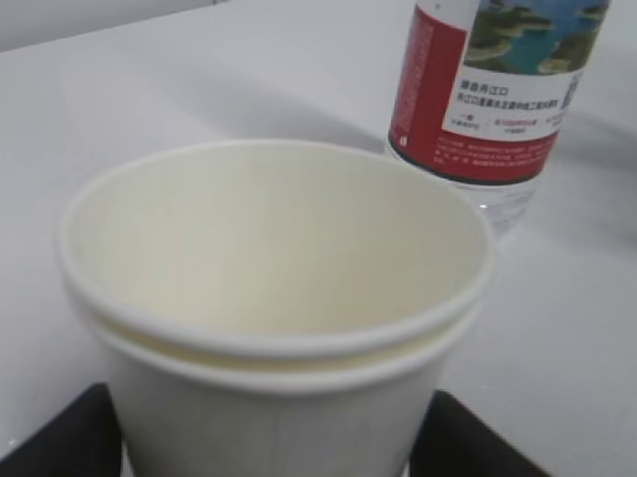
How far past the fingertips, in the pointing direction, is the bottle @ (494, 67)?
3.3 inches
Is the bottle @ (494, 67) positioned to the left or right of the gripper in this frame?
right
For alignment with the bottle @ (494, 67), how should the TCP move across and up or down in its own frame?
right 2.6 inches, up 2.6 inches
